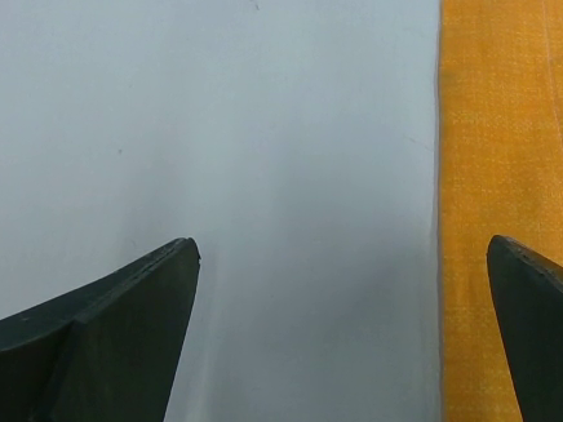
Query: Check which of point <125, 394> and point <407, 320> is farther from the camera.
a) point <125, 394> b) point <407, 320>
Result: b
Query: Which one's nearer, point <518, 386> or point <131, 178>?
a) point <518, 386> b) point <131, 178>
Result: a
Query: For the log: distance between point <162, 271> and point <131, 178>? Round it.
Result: 3 in.
